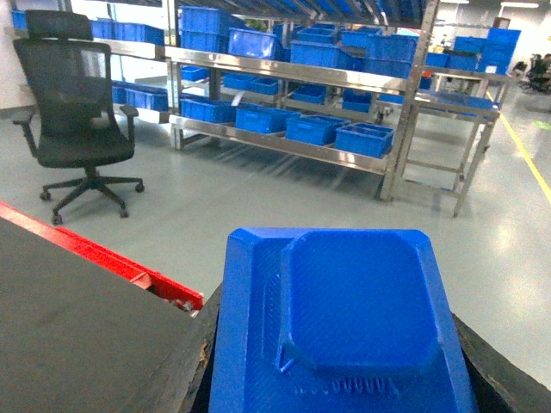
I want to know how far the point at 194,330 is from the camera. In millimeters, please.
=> I'd say 75 mm.
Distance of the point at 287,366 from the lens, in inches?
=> Looks like 2.4 in.
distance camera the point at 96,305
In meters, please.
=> Approximately 0.467 m.
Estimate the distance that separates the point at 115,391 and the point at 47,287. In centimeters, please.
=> roughly 21.3 cm
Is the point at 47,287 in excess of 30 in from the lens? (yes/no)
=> no
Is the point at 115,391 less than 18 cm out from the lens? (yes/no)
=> no
